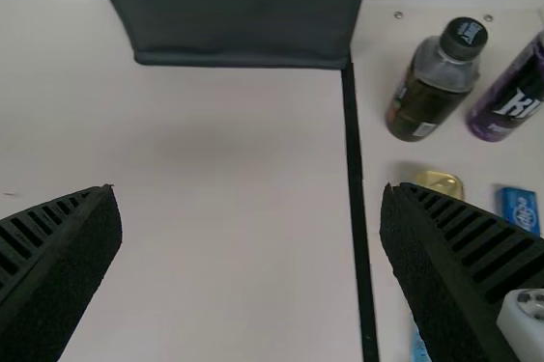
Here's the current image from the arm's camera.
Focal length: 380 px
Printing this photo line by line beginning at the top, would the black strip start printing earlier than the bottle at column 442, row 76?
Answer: No
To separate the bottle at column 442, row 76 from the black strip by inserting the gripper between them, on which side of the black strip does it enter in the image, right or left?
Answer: Right
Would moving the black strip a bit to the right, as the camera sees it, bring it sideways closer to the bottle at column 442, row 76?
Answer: Yes
